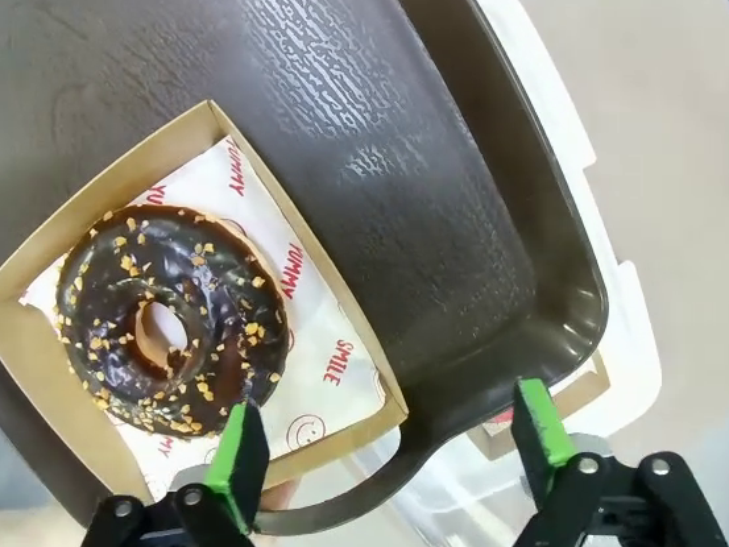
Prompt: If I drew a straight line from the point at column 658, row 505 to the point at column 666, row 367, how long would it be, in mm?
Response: Looks like 460 millimetres.

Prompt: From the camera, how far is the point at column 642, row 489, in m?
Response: Somewhere near 0.087 metres.

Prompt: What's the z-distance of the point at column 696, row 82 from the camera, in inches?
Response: About 14.0 inches from the camera.

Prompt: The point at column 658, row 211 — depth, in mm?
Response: Estimated at 396 millimetres.

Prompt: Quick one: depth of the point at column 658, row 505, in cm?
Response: It's about 8.2 centimetres away.

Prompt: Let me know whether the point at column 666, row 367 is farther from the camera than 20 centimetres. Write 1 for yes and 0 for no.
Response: 1

